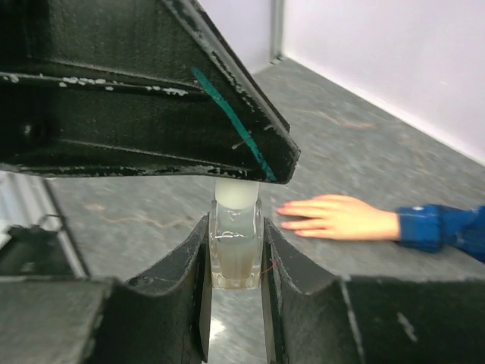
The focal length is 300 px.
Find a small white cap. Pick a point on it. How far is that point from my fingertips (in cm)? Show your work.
Where the fingertips would meet: at (237, 224), depth ≈ 14.9 cm
Small white cap: at (235, 193), depth ≈ 11.3 cm
Ahead = object depth - fingertip depth = 11.3 - 14.9 = -3.6 cm
Right of the fingertips ≈ 0.0 cm
Down from the fingertips ≈ -1.6 cm
Straight-line distance = sqrt(ahead^2 + right^2 + down^2) = sqrt((-3.6)^2 + 0.0^2 + (-1.6)^2) = 3.9 cm
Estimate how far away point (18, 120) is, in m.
0.076
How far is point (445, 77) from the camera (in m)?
0.582
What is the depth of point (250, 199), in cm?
11.4
